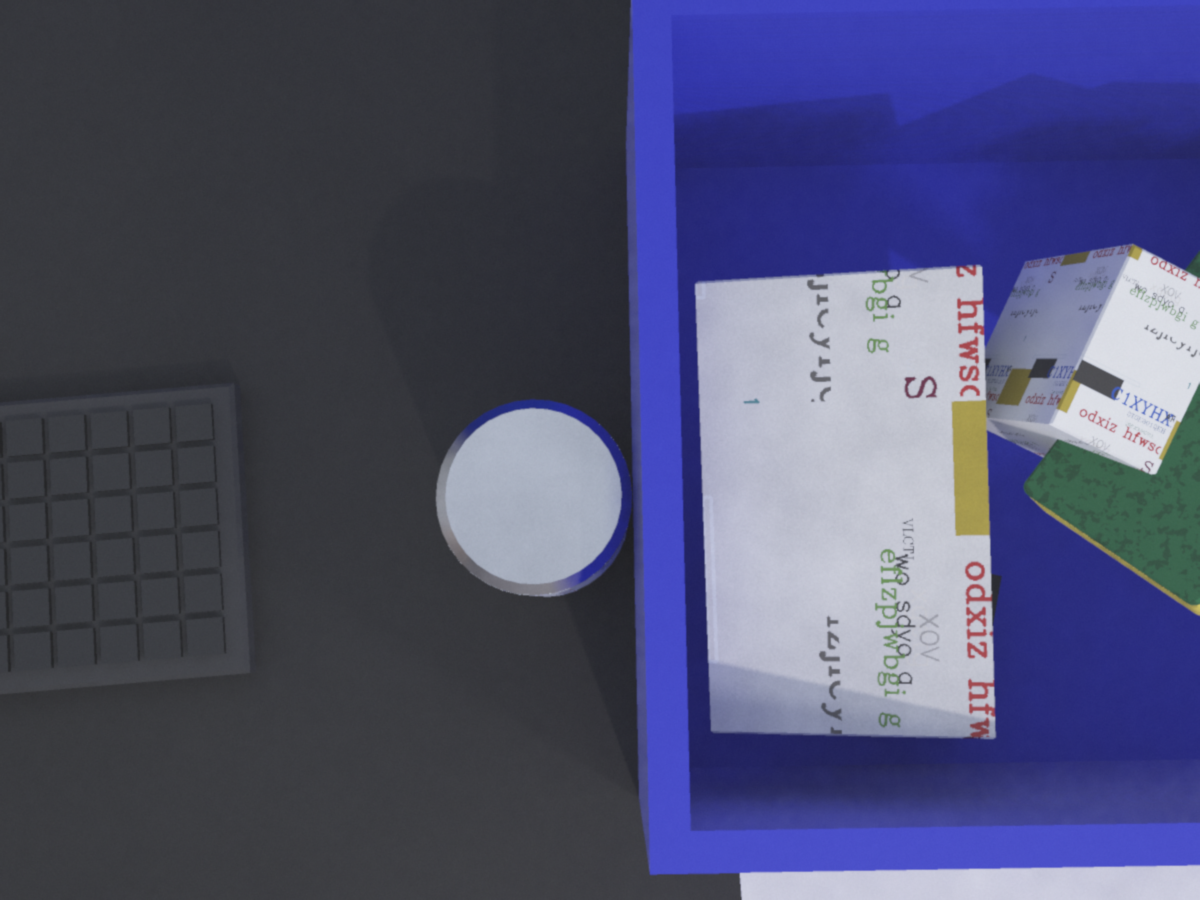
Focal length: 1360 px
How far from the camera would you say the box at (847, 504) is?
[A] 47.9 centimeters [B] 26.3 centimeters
A
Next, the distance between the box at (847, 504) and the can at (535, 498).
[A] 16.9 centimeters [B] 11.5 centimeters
B
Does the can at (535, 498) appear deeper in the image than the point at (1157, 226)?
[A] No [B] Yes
A
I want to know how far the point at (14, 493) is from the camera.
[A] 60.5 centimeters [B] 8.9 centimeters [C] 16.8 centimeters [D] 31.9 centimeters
A
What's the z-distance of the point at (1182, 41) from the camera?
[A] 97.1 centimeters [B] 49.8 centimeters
B
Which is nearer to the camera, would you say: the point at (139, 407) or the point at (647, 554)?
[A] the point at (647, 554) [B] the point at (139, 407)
A
